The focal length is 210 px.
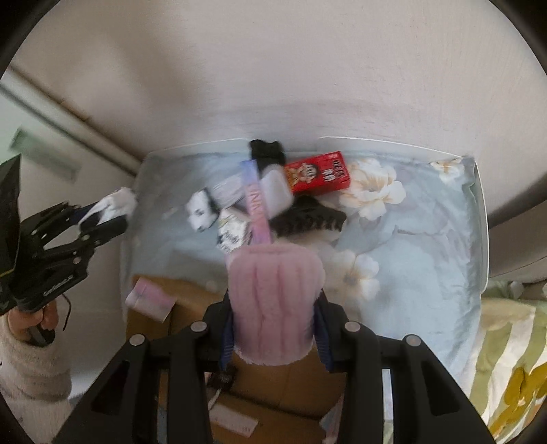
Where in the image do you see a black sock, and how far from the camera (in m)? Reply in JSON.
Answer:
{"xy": [267, 152], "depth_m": 0.330}

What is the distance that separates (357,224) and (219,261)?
22.6cm

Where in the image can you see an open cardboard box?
(191, 307)

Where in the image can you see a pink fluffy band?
(275, 301)

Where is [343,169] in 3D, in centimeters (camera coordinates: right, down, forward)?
(10.7, -9.1, 29.4)

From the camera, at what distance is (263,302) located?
9.2 cm

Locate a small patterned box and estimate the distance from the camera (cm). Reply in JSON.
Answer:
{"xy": [232, 234], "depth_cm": 31.2}

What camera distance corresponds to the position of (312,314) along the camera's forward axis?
0.095 m

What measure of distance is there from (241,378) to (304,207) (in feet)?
0.967

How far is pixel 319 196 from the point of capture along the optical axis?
32.2cm

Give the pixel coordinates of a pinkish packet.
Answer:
(150,299)

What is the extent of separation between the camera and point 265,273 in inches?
3.73

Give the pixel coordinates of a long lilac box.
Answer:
(256, 205)

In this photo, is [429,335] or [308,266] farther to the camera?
[429,335]

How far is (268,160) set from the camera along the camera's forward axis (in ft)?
1.071

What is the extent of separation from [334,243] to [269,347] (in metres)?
0.226

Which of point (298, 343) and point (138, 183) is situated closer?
point (298, 343)

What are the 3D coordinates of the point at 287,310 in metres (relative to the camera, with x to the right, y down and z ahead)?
(0.007, 0.037, 0.092)

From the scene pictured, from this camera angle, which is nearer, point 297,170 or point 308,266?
point 308,266

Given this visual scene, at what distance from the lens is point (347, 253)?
0.285 meters

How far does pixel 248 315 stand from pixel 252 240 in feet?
0.716

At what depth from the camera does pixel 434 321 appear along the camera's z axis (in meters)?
0.215

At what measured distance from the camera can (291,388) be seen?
0.257 metres
